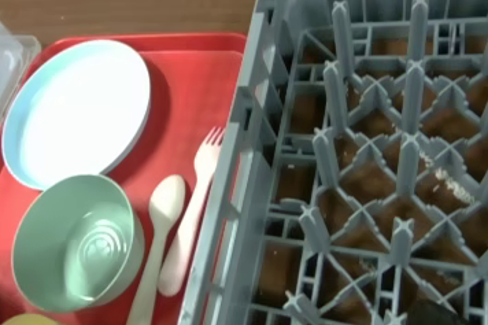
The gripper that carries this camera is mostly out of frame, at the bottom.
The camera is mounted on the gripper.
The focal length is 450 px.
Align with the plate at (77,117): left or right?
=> left
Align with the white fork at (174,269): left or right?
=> left
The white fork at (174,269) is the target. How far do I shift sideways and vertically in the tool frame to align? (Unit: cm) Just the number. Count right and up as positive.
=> (-1.7, -16.7)
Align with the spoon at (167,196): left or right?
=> left
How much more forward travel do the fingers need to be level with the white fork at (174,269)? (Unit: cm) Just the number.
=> 22.5
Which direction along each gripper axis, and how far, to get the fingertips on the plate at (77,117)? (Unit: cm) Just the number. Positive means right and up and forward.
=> (-13.1, -9.4, 39.3)
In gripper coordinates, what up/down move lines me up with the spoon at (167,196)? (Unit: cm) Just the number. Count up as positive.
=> -12.8
